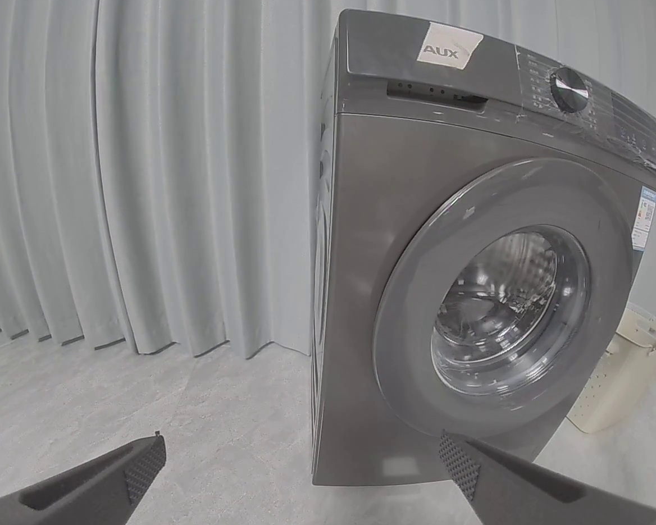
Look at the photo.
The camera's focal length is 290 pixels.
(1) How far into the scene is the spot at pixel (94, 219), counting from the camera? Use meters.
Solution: 0.799 meters
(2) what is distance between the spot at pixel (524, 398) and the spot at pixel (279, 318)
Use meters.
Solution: 0.766 meters
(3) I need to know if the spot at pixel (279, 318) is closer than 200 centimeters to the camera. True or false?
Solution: true
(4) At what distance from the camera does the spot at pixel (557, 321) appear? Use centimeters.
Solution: 47.1 centimeters
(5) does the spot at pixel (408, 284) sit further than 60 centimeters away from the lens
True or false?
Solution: false
